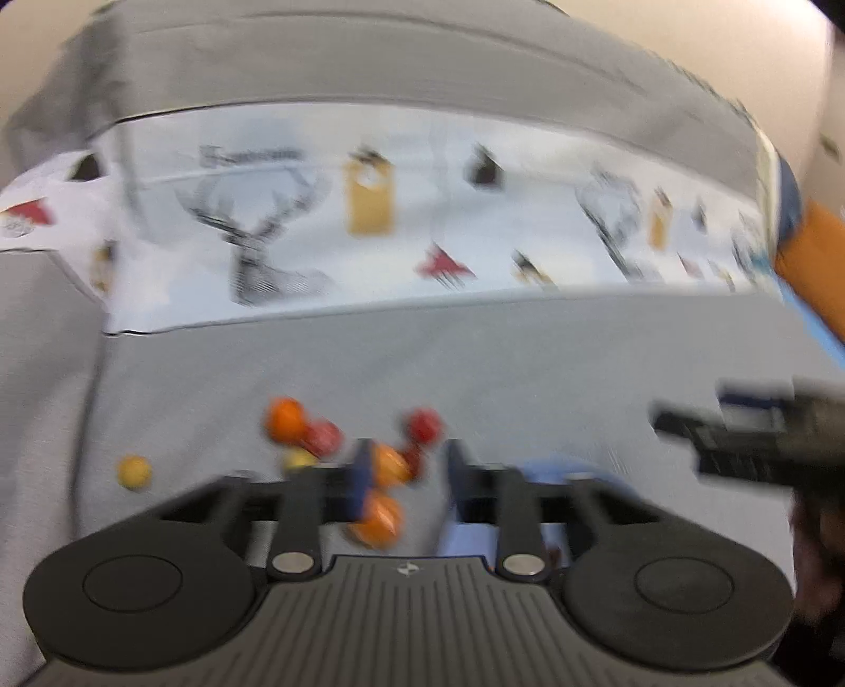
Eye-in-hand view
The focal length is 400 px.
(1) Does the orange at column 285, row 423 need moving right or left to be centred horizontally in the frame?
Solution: Right.
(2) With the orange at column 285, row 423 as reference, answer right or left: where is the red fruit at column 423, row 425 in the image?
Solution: Right.
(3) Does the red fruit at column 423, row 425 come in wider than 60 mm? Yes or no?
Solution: No.
